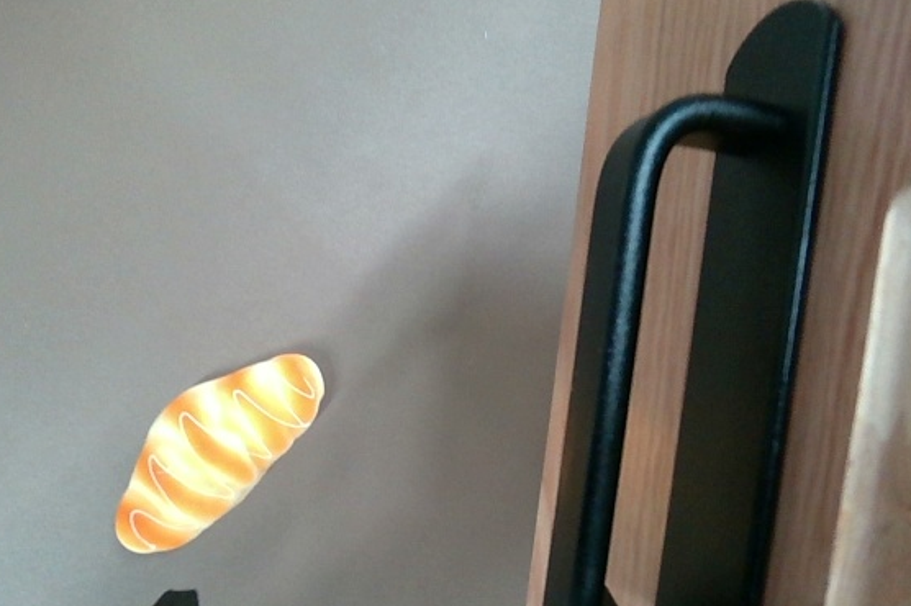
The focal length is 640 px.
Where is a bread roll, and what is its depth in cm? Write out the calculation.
Location: (225, 429)
Opposite edges: (119, 538), (303, 355)
Size in the image = sqrt((303 - 119)^2 + (538 - 355)^2) = 260 px
Real size ≈ 13.2 cm
Depth = focal length * real size / size in the image = 640 * 13.2 / 260 = 32.5 cm
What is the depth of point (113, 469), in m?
0.346
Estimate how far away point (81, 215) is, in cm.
33.3
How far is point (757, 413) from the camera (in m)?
0.119
